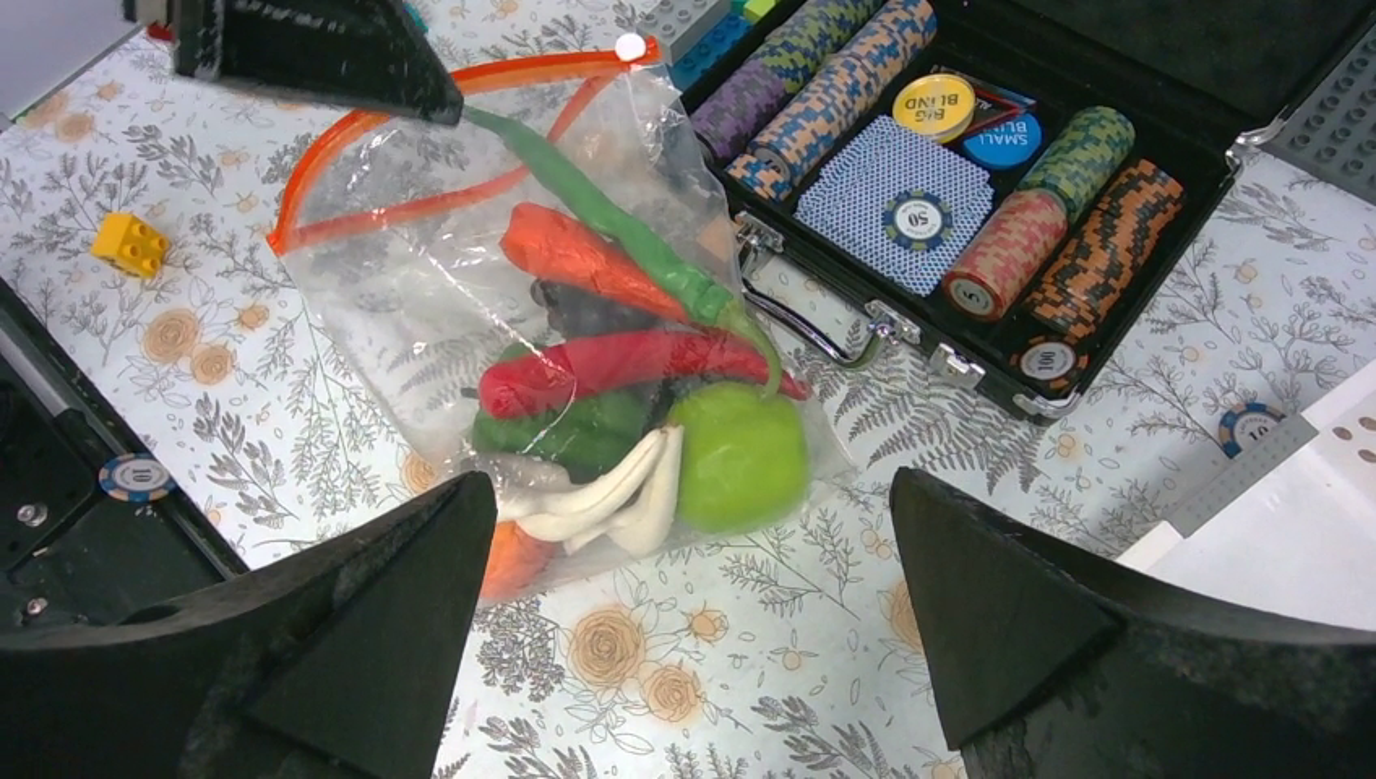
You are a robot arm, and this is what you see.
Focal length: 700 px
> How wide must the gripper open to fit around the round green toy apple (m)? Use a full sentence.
In reality, the round green toy apple is 0.061 meters wide.
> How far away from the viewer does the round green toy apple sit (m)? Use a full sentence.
From the lens, the round green toy apple is about 0.327 meters away.
